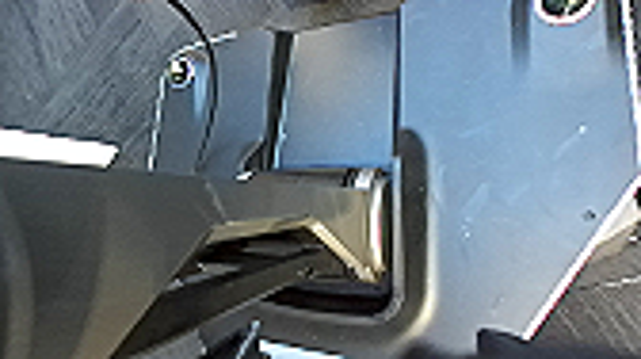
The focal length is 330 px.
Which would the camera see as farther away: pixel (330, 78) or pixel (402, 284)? Pixel (330, 78).
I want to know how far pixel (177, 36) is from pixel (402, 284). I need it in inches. 35.3 inches.
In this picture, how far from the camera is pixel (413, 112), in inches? 16.0 inches.
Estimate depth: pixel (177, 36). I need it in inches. 36.5 inches.
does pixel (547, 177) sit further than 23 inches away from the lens No.
